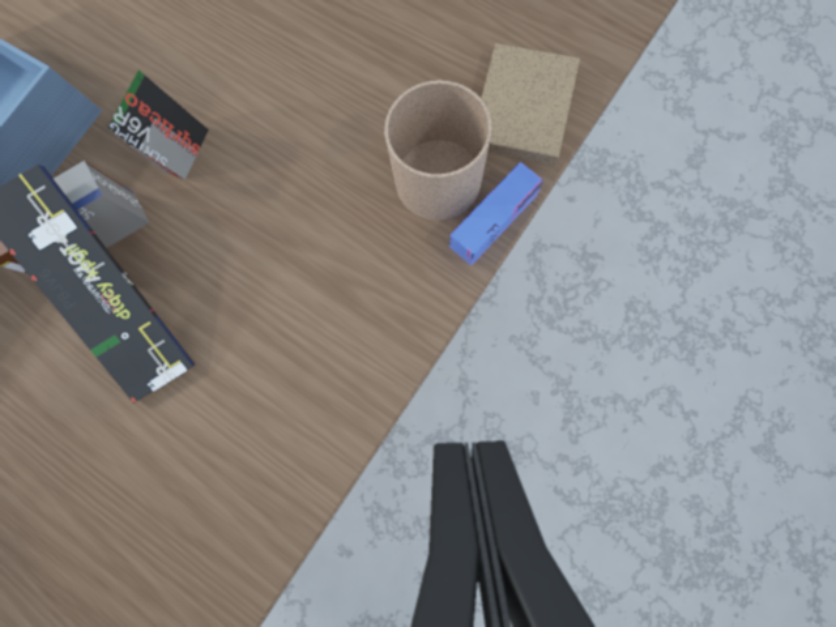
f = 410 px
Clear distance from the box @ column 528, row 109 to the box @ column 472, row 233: 18 mm
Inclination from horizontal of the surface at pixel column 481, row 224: 0°
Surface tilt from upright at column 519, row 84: 90°
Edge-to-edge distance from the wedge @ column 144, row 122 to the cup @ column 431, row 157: 165 mm
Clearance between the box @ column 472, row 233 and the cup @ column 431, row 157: 10 mm
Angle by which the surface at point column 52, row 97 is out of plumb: 0°
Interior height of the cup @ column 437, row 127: 63 mm
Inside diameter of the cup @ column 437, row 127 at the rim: 64 mm
